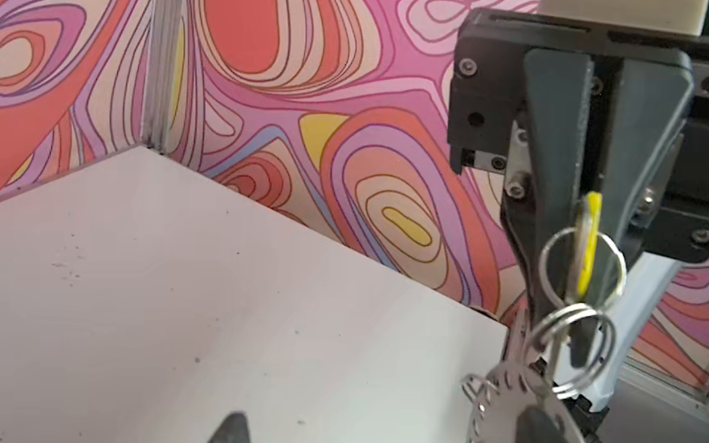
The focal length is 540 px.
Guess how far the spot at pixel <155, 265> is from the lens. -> 76.0 cm.
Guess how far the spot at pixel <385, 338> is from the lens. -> 74.9 cm.
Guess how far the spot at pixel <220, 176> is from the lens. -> 104.1 cm.
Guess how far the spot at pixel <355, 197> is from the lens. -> 92.9 cm.
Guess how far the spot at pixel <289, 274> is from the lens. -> 80.8 cm.
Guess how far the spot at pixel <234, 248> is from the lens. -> 82.8 cm.
